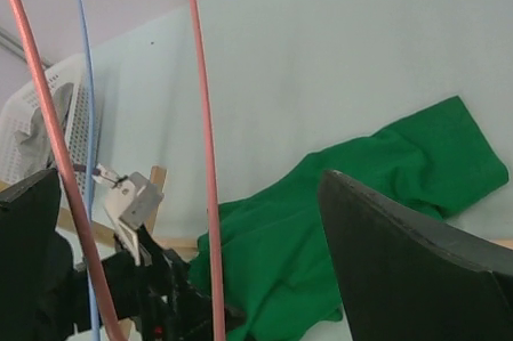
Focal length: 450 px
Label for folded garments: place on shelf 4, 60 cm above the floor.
Question: How far are the tips of the gripper jaws from the shirt located at (290,243)?
Answer: 0.361 m

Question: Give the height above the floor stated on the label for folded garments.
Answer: The label gives a height of 60 cm above the floor.

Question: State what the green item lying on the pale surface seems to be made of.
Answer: Fabric

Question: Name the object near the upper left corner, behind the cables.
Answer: A white basket

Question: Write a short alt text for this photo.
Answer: A robot's wrist camera looks down at a crumpled green cloth on a pale surface, with a white basket in the corner.

